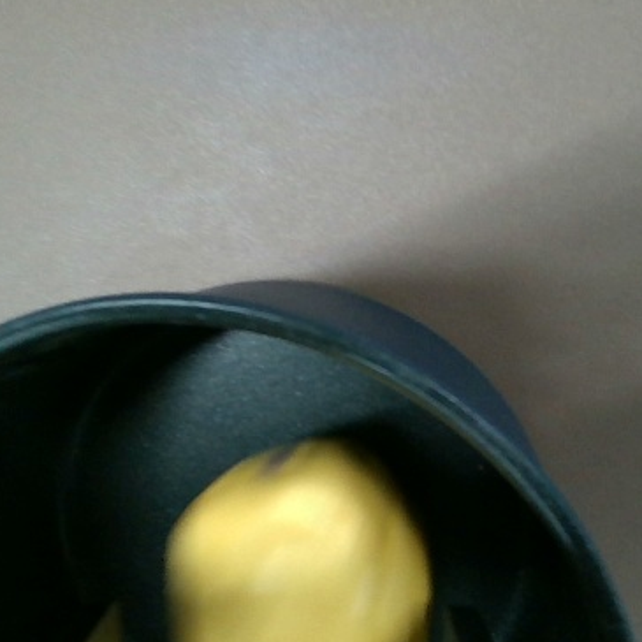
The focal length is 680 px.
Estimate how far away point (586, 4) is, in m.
0.167
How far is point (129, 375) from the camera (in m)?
0.196
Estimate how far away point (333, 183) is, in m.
0.189
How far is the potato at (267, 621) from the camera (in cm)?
16.4
